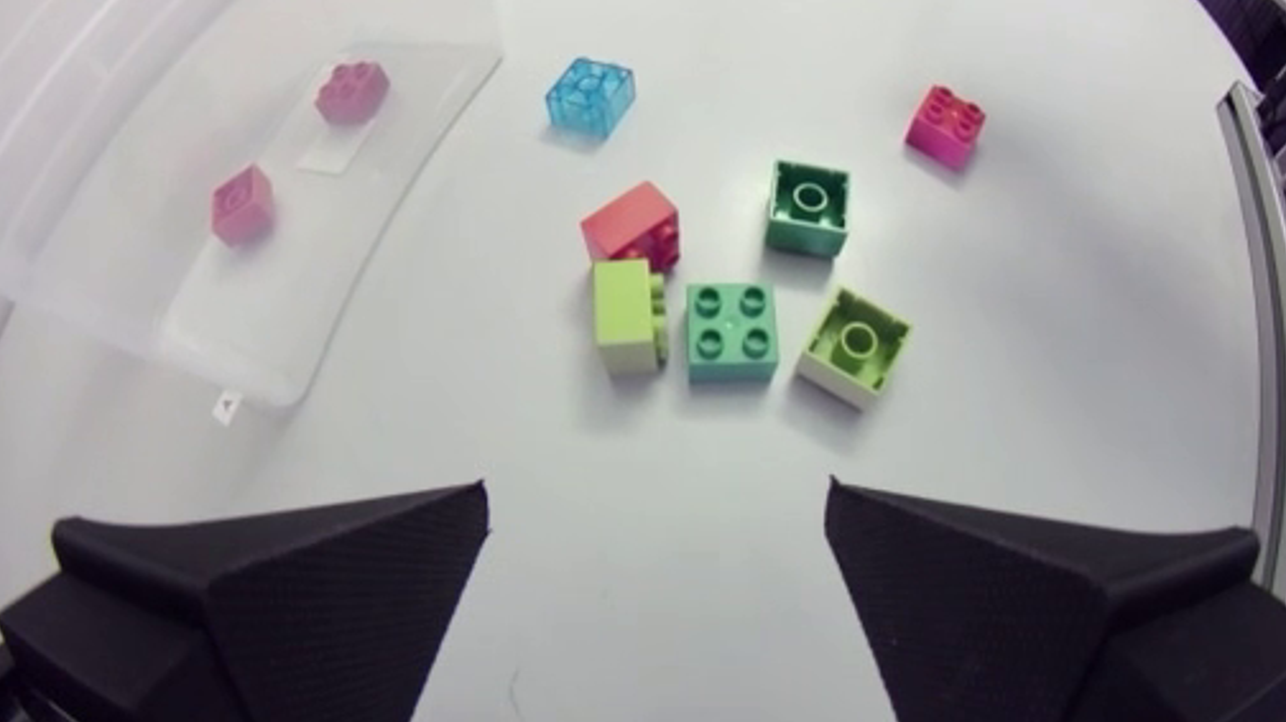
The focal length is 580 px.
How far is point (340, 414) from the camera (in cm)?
21.8
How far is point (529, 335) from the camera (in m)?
0.226
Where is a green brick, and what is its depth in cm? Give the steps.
Location: (733, 343)
Edge pixels: (732, 284), (732, 378)
Size in the image = 378 - 284 = 94 px
True size ≈ 3.4 cm
Depth = focal length × true size / size in the image = 580 × 3.4 / 94 = 21.0 cm
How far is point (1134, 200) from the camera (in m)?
0.239
